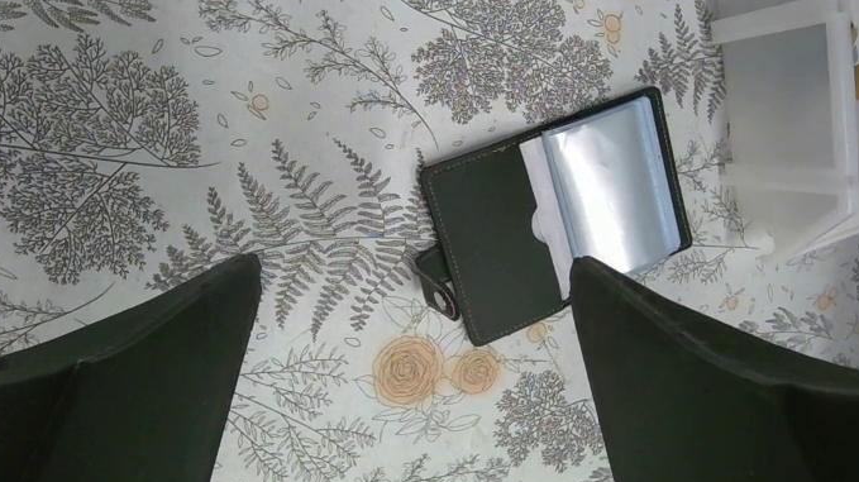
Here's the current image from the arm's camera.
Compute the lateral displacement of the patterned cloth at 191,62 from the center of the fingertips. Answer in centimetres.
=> The lateral shift required before the jaws line up with the patterned cloth at 191,62 is 10.3 cm to the left.
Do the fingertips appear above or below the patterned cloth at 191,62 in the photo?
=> The fingertips appear below the patterned cloth at 191,62 in the photo.
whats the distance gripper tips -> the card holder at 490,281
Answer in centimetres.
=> The card holder at 490,281 lies roughly 15.4 cm from the fingertips.
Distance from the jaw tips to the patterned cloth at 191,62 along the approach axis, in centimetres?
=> To be level with the patterned cloth at 191,62, the gripper must still advance 12.2 cm.
